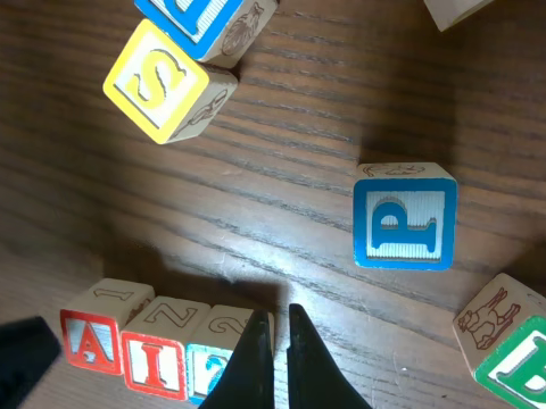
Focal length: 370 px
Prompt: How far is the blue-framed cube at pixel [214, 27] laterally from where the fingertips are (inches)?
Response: 0.6 in to the left.

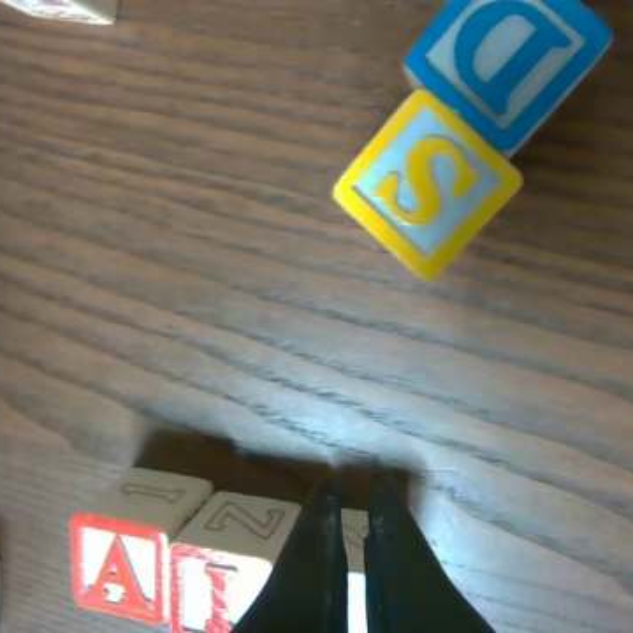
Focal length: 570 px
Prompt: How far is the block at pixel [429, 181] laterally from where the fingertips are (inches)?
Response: 0.8 in to the right.

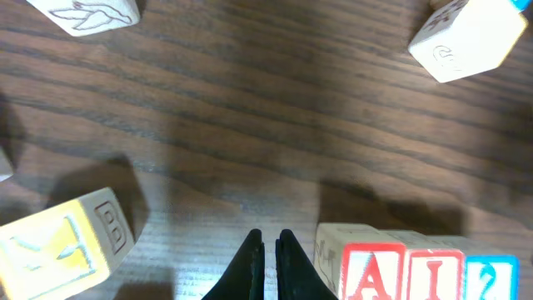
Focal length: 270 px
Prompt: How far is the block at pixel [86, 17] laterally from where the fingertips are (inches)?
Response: 2.8 in to the left.

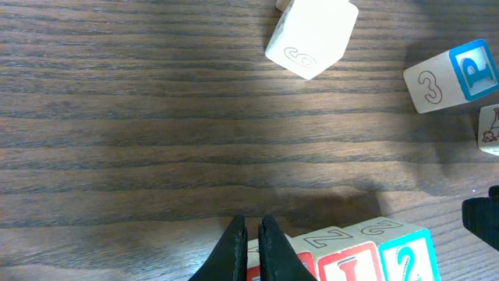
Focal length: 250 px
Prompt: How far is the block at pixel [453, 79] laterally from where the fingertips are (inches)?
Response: 4.3 in to the right.

